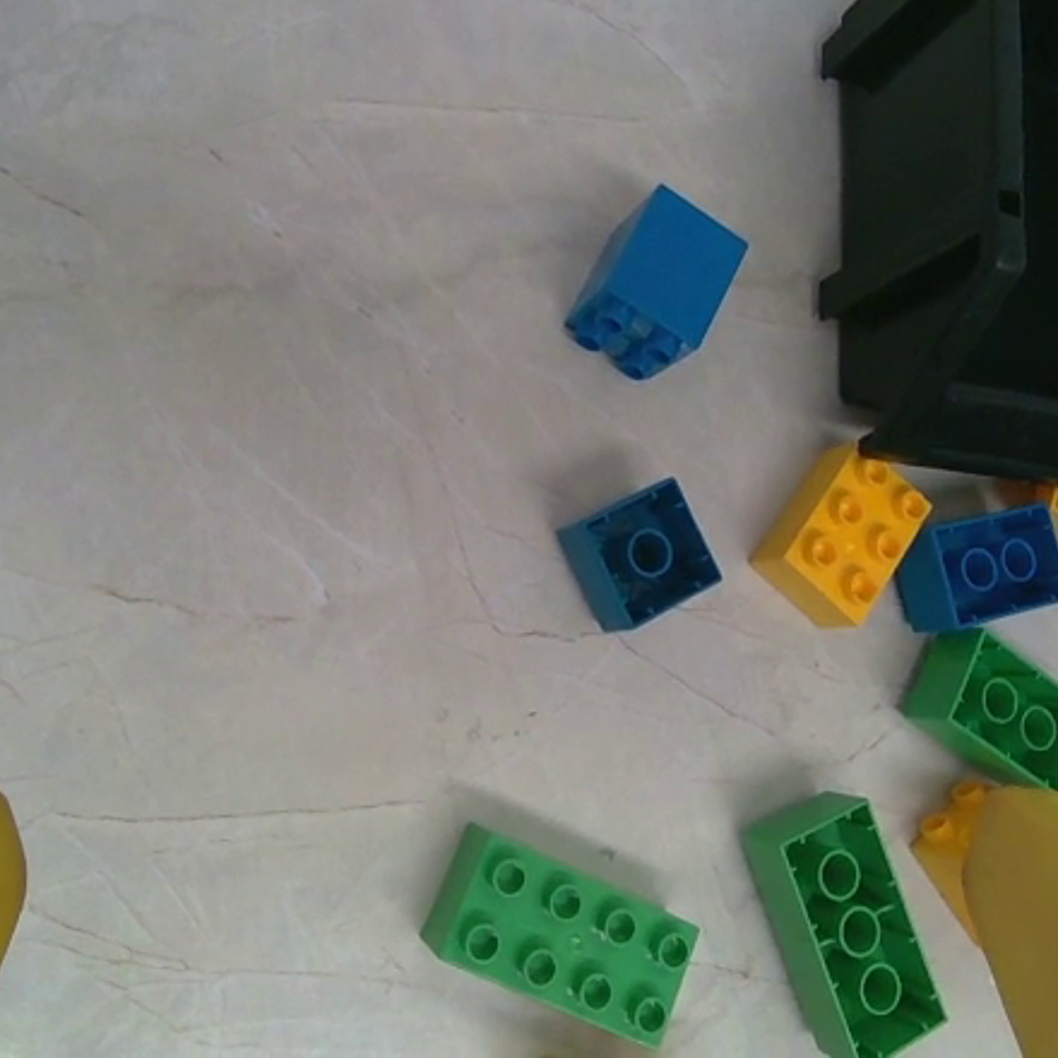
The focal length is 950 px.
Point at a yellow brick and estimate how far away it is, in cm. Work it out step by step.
Pixel: (833, 551)
Edges: (796, 604), (891, 468)
Span in the image = √((891 − 796)² + (604 − 468)²) = 166 px
Actual span ≈ 5.0 cm
Distance = focal length × actual span ÷ span in the image = 950 × 5.0 ÷ 166 = 28.6 cm
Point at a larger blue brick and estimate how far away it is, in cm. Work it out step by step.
Pixel: (669, 265)
Edges: (613, 360), (704, 213)
Span in the image = √((704 − 613)² + (360 − 213)²) = 173 px
Actual span ≈ 4.9 cm
Distance = focal length × actual span ÷ span in the image = 950 × 4.9 ÷ 173 = 26.9 cm
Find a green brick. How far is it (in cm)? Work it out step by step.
Pixel: (518, 919)
Edges: (443, 886), (680, 987)
Span in the image = √((680 − 443)² + (987 − 886)²) = 258 px
Actual span ≈ 6.6 cm
Distance = focal length × actual span ÷ span in the image = 950 × 6.6 ÷ 258 = 24.3 cm
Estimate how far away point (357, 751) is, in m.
0.25
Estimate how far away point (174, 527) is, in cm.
24.2
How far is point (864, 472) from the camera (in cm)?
28.0
